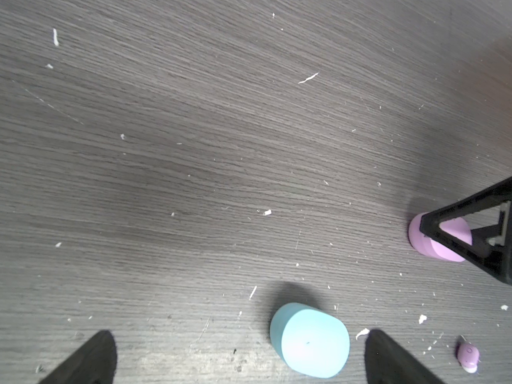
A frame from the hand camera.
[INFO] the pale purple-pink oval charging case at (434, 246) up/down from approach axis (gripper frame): down: 5 cm
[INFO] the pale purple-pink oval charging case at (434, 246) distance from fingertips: 22 cm
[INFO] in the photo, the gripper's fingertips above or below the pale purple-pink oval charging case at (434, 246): below
